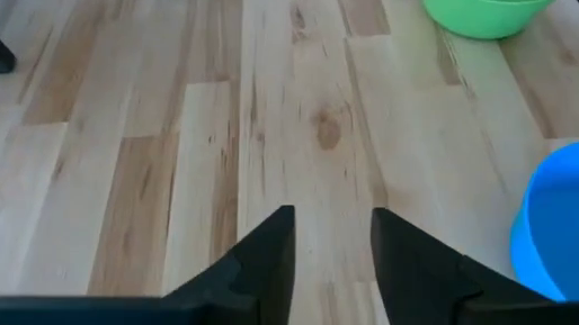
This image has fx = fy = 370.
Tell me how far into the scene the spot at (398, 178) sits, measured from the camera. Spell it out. Twenty-five centimetres.
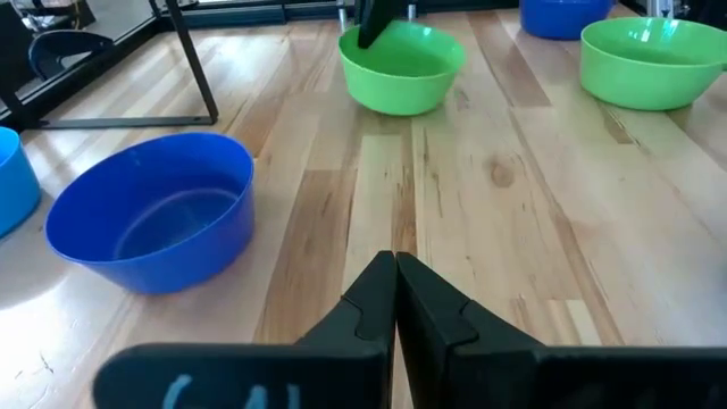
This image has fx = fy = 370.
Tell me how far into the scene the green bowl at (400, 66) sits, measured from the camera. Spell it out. Thirty-six centimetres.
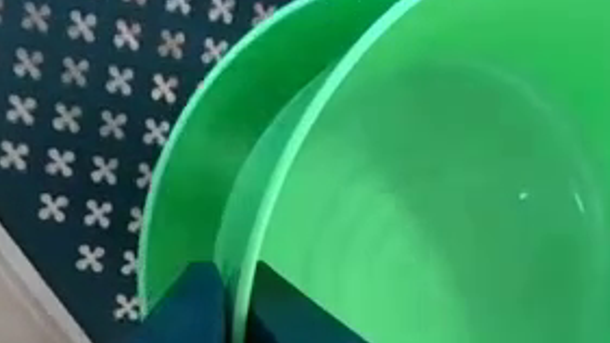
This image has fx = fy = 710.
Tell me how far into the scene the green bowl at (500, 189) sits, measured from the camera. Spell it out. Fifteen centimetres.
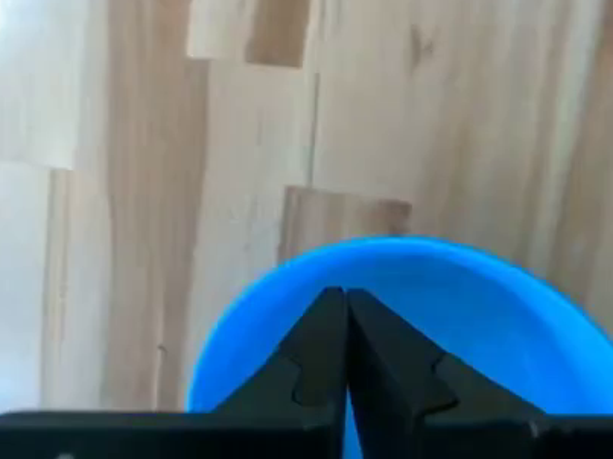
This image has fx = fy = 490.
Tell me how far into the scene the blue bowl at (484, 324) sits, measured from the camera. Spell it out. Fifteen centimetres.
